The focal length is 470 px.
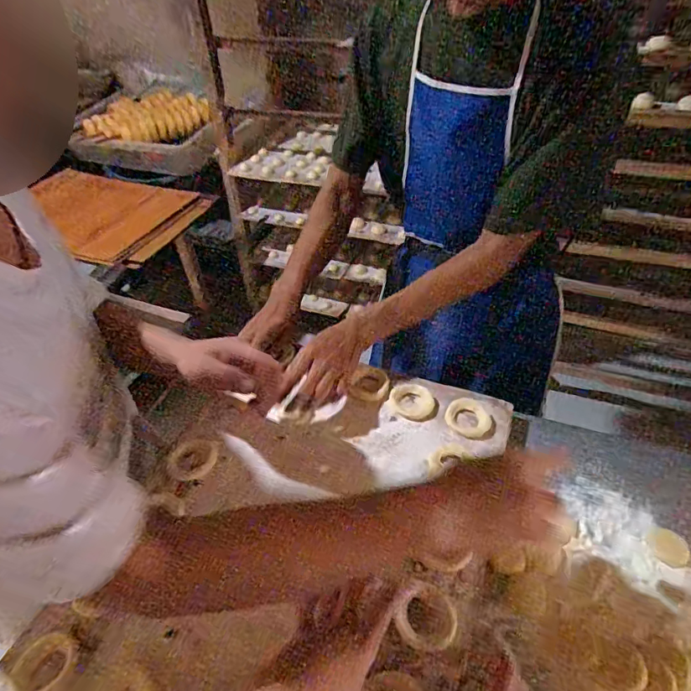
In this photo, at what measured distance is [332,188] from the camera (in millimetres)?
818

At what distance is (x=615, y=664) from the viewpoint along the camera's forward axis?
45.9 centimetres

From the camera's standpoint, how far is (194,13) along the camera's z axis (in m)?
1.36

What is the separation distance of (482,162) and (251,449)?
0.60 metres

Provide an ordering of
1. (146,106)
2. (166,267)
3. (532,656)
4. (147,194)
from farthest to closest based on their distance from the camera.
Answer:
(146,106) → (166,267) → (147,194) → (532,656)

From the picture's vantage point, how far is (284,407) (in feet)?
2.04

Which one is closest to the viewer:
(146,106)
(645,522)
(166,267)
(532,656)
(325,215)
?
(532,656)

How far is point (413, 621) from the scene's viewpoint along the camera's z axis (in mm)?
471

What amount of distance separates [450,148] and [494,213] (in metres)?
0.14

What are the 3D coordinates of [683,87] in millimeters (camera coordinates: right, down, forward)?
(515, -393, 710)

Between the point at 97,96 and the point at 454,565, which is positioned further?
the point at 97,96

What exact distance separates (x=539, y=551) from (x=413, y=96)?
26.27 inches

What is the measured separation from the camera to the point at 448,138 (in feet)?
2.53

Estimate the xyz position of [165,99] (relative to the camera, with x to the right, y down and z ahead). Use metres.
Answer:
(-0.721, -0.987, 1.866)

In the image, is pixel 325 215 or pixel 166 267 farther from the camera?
pixel 166 267

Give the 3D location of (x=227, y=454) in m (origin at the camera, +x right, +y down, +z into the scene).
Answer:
(-0.157, 0.146, 0.620)

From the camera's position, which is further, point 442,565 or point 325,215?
point 325,215

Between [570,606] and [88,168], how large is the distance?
6.717 ft

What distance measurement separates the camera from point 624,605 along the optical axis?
50.1 centimetres

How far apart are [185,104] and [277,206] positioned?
62.2cm

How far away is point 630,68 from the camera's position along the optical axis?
0.71 meters

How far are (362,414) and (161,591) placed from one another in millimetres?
324

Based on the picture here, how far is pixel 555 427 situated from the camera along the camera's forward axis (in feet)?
2.26
